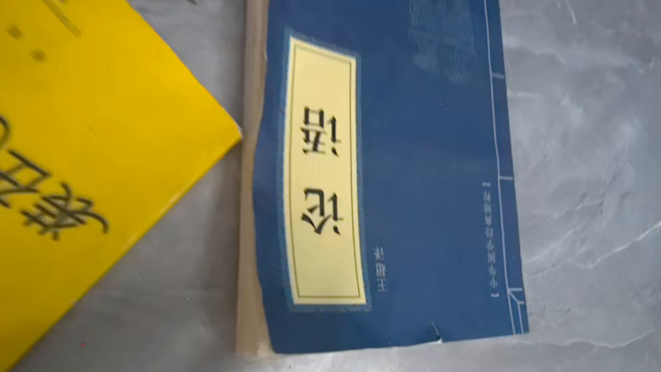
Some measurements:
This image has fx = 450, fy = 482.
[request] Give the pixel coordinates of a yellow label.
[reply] [324, 184]
